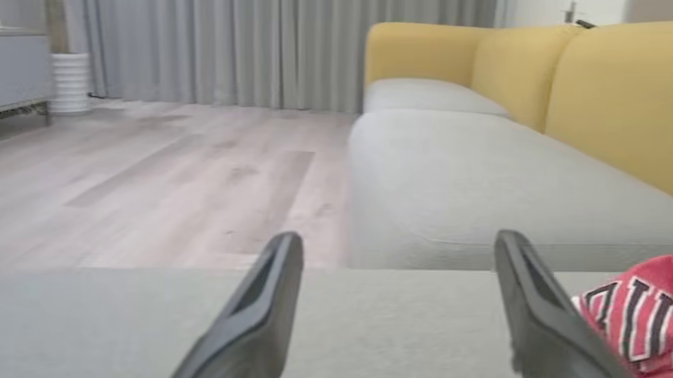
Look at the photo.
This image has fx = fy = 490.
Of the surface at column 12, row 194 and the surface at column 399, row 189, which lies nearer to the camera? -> surface at column 399, row 189
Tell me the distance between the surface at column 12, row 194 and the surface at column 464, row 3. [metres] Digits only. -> 3.01
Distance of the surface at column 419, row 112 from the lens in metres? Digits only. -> 1.45
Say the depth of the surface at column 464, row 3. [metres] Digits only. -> 3.50
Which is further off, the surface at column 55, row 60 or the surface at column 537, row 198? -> surface at column 55, row 60
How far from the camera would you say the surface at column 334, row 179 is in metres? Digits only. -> 2.04
